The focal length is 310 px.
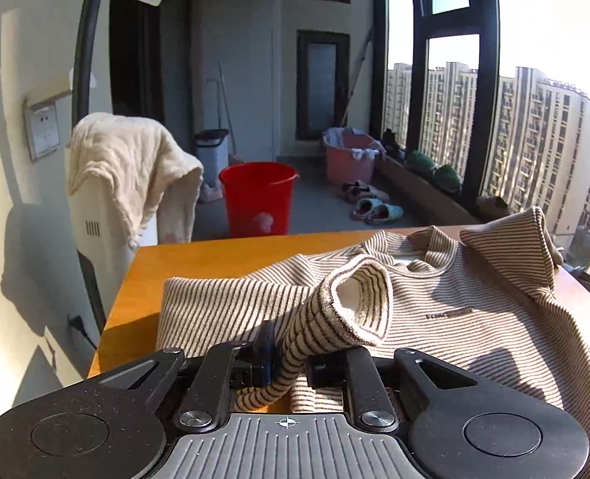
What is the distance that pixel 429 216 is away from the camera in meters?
1.620

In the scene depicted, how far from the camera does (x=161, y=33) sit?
1.248 metres

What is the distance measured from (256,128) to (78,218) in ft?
7.174

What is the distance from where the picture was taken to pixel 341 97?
240.9 centimetres

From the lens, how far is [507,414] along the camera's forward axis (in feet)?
0.168

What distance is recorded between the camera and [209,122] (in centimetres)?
227.7

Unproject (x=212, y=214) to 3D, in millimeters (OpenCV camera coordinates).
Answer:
(-455, -141, 1681)

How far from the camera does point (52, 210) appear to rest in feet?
1.549

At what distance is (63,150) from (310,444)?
695 mm

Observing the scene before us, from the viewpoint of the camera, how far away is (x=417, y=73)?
1709 millimetres

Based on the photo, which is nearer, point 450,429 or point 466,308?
point 450,429

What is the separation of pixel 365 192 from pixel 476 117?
2.689 ft

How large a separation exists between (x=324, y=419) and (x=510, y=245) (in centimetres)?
31.4

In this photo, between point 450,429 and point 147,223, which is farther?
point 147,223

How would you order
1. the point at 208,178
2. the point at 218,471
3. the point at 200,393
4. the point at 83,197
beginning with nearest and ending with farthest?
the point at 218,471 → the point at 200,393 → the point at 83,197 → the point at 208,178

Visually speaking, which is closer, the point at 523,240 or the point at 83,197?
the point at 523,240

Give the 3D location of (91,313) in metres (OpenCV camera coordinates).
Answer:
(-0.474, 0.167, 0.593)

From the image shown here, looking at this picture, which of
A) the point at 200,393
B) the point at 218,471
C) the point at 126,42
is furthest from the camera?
the point at 126,42

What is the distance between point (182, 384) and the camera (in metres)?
0.078

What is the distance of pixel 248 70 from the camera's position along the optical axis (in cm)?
216.4

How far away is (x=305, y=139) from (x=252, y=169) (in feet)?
4.226

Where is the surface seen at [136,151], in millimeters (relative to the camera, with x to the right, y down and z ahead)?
(-201, -115, 349)

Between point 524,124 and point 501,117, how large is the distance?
155mm
